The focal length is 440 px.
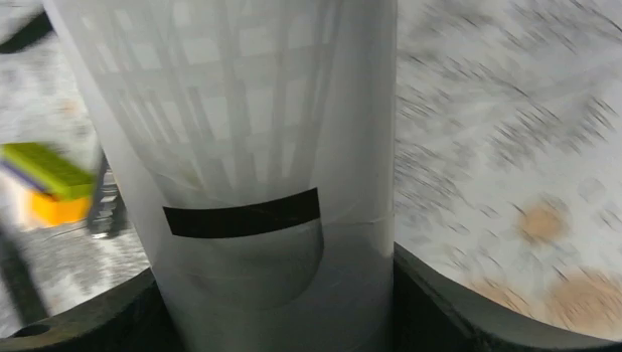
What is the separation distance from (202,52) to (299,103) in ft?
0.053

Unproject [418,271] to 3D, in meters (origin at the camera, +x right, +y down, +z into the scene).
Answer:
(0.027, 0.024, 0.111)

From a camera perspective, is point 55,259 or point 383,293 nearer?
point 383,293

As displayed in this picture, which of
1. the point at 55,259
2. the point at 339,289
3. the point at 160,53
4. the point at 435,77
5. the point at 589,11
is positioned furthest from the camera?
the point at 55,259

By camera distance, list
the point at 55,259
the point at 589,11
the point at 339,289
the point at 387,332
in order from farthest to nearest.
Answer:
the point at 55,259
the point at 589,11
the point at 387,332
the point at 339,289

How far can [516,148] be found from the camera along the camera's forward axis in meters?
0.189

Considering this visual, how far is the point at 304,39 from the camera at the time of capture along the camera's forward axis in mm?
64

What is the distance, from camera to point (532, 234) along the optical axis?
0.189m

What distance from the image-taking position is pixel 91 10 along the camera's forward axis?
0.061 metres

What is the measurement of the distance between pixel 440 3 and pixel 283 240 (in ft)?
0.535

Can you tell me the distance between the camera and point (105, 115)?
6.9 cm

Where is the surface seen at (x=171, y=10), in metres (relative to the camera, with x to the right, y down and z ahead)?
(-0.019, -0.022, 0.059)

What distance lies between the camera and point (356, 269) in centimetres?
8.7

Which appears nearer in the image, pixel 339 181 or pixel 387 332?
pixel 339 181

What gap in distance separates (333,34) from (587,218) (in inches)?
6.34

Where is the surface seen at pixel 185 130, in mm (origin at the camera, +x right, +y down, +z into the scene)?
(-19, -7, 67)

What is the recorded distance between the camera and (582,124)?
0.177m

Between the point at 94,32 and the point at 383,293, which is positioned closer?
the point at 94,32

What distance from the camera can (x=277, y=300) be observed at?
0.271 feet

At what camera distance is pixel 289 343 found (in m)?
0.088

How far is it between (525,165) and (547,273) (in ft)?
0.154

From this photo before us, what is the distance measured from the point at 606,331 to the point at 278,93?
185mm
